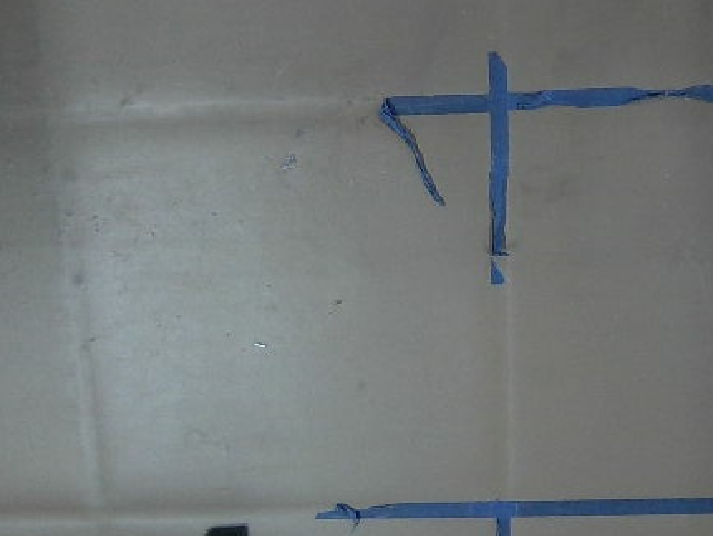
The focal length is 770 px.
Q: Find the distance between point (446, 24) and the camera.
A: It's roughly 41.4 centimeters from the lens.
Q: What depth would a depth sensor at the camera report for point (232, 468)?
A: The depth is 47.6 centimeters.
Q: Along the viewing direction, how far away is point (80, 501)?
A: Roughly 49.2 centimeters.
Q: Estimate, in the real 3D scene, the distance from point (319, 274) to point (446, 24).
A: About 15.6 centimeters apart.
